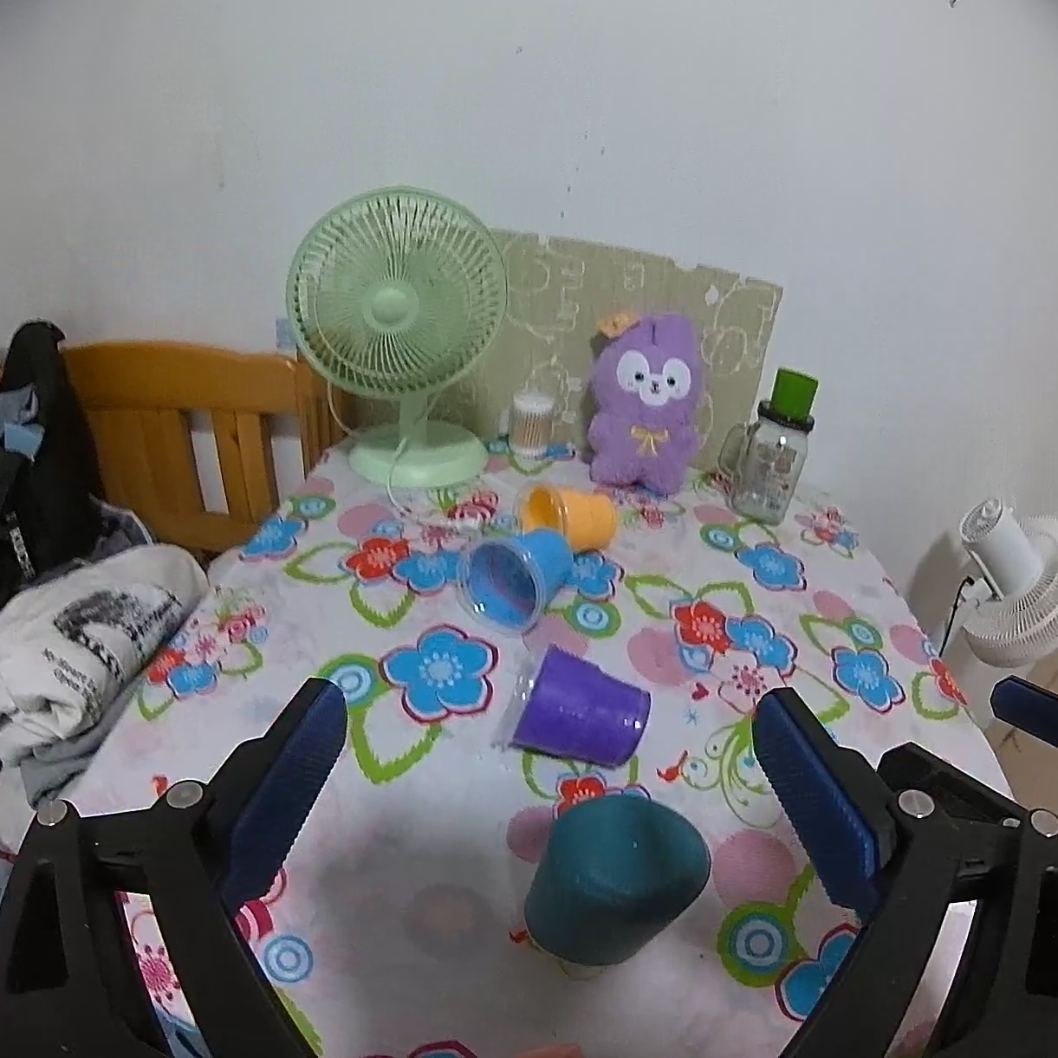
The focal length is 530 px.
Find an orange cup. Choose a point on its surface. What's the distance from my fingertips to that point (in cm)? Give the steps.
Where the fingertips would meet: pixel (544, 674), depth ≈ 13.1 cm
Orange cup: pixel (586, 516), depth ≈ 48.5 cm
Forward = object depth - fingertip depth = 48.5 - 13.1 = 35.4 cm
Right of the fingertips ≈ 3.7 cm
Down from the fingertips ≈ -5.3 cm
Straight-line distance = sqrt(forward^2 + right^2 + down^2) = sqrt(35.4^2 + 3.7^2 + (-5.3)^2) = 36.0 cm
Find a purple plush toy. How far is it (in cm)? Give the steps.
Pixel: (649, 375)
Edges: (596, 401), (697, 405)
Apparent size = sqrt((697 - 596)^2 + (405 - 401)^2) = 101 px
Real size ≈ 12.5 cm
Depth = focal length * real size / apparent size = 530 * 12.5 / 101 = 65.6 cm
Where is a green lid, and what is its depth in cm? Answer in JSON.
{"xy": [793, 391], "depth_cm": 55.3}
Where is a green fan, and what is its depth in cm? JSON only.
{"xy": [399, 281], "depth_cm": 43.2}
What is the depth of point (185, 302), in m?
0.625
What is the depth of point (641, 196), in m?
0.564
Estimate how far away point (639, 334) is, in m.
0.623
